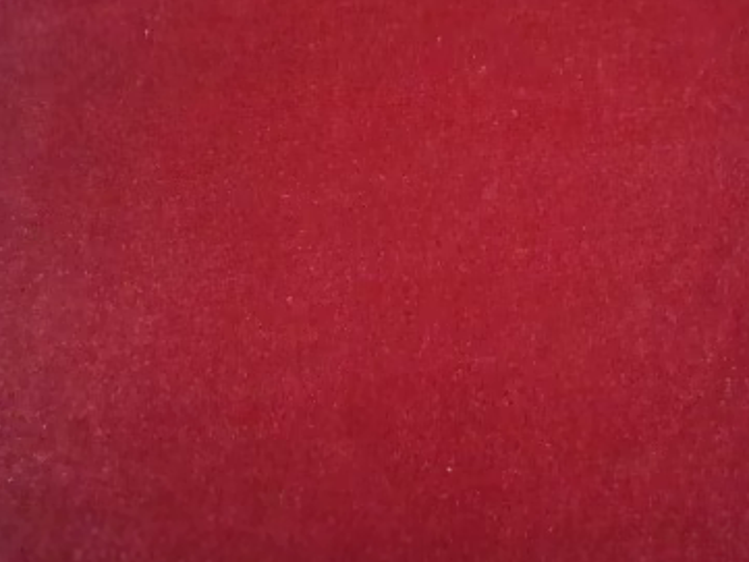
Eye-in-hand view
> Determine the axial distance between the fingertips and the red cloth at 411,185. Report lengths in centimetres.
30.1 cm
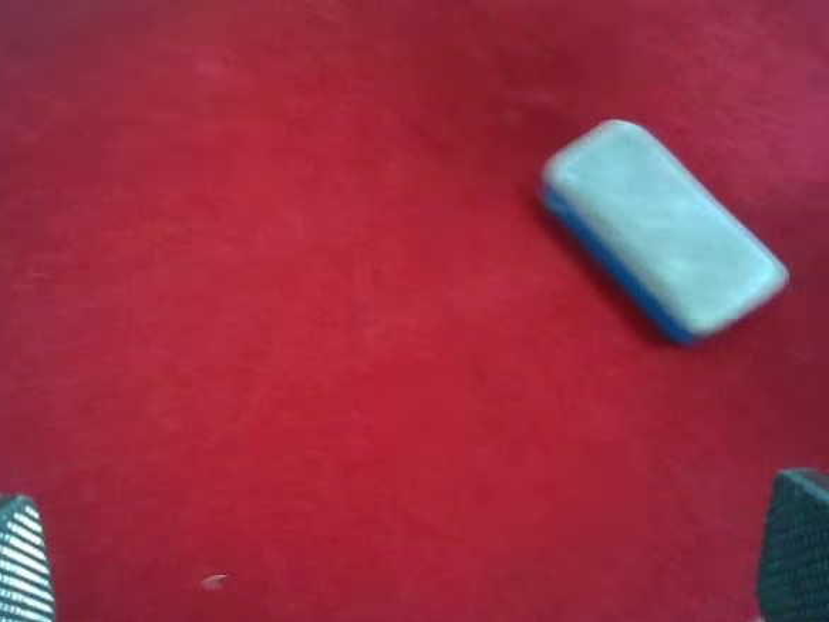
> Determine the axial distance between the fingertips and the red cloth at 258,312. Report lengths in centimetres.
28.1 cm
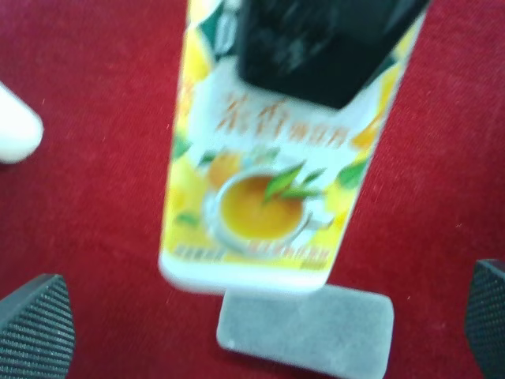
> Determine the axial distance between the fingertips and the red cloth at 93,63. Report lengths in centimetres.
34.3 cm
